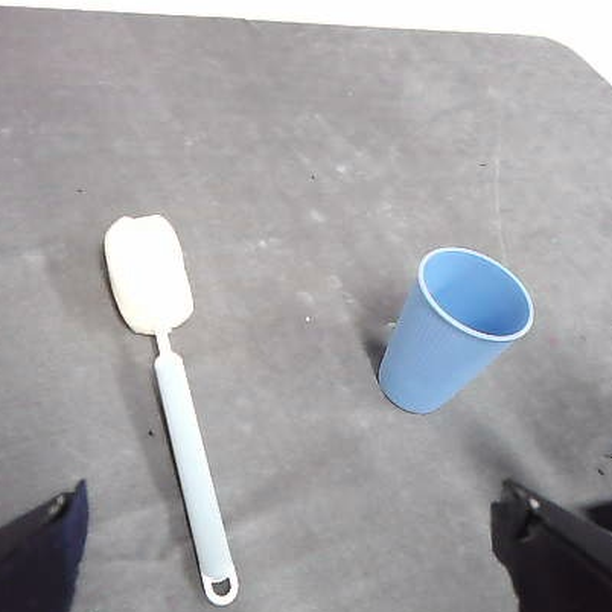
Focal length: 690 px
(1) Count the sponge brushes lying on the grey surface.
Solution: There is one sponge brush on the grey surface.
(2) Give the horizontal offset in the image from the fingertips to the cup at (452, 329). A rough figure will do.
Solution: right by 100 millimetres
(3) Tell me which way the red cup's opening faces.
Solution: The cup is blue; it faces up.
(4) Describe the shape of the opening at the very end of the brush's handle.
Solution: A rounded loop
(5) Along the tool's pointing axis, how far past the tip is the cup at (452, 329)? A rough figure will do.
Solution: 298 millimetres
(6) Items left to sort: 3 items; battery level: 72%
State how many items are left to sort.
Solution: There are 3 items left to sort.
